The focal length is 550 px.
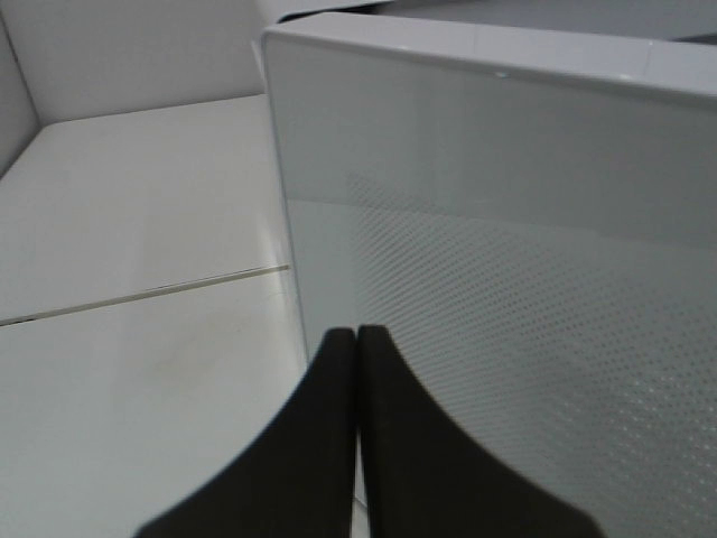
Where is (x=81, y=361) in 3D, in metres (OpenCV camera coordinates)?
(-0.226, 0.096, 0.459)

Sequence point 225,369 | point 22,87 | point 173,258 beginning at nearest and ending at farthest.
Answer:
1. point 225,369
2. point 173,258
3. point 22,87

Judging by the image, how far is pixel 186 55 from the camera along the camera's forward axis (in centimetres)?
92.1

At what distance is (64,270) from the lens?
58.8 centimetres

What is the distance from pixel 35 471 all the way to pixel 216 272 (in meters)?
0.240

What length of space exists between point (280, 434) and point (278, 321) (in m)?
0.408

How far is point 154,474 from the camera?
13.85 inches

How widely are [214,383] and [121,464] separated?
83 millimetres

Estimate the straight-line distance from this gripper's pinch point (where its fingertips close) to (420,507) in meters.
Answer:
0.062

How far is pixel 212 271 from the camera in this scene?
1.846ft

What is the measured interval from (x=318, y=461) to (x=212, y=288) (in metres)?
0.485

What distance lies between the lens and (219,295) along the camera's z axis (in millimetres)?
526

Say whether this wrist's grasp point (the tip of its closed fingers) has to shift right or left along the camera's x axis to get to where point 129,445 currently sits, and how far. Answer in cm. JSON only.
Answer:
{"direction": "left", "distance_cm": 15.2}

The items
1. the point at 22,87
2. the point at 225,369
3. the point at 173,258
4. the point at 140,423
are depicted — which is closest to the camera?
the point at 140,423

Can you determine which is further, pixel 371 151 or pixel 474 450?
pixel 371 151

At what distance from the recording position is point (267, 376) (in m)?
0.421

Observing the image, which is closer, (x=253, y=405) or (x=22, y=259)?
(x=253, y=405)

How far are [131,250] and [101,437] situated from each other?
0.904ft

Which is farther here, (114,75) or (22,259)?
(114,75)

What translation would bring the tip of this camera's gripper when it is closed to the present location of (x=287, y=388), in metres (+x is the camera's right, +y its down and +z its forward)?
(-0.051, 0.074, 0.288)

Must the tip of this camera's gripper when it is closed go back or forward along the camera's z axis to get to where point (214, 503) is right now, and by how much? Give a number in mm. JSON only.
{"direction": "back", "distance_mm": 59}

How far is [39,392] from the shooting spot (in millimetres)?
428

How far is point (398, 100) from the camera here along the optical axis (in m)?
0.163

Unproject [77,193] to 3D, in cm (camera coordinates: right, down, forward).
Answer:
(-37.9, -7.0, 75.8)

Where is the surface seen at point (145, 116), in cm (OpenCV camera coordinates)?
(-40.0, -24.3, 105.4)

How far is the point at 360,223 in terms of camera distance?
8.14 inches

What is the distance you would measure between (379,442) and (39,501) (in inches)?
13.92
